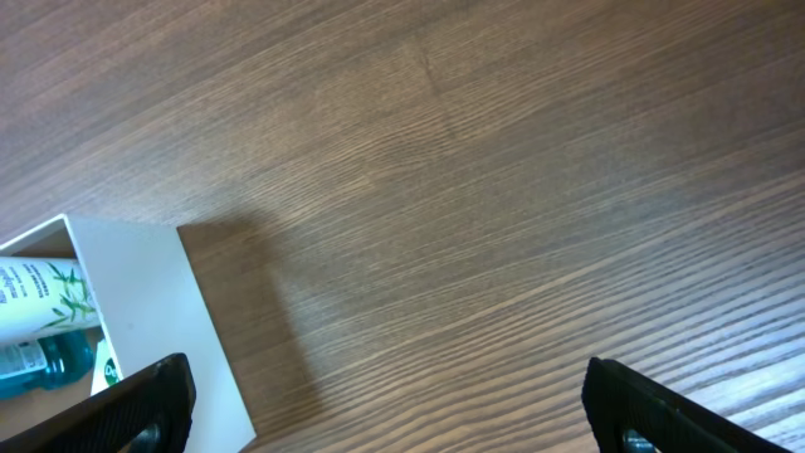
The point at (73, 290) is 0.078 m above the work surface.
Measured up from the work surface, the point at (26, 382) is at 0.058 m.
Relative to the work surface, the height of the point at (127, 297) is 0.080 m.
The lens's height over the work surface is 0.314 m.
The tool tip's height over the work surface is 0.218 m.
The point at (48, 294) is 0.094 m above the work surface.
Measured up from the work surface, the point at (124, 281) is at 0.078 m.
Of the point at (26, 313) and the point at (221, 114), the point at (221, 114) is lower.
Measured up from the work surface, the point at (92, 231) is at 0.088 m.
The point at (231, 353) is 0.000 m above the work surface.
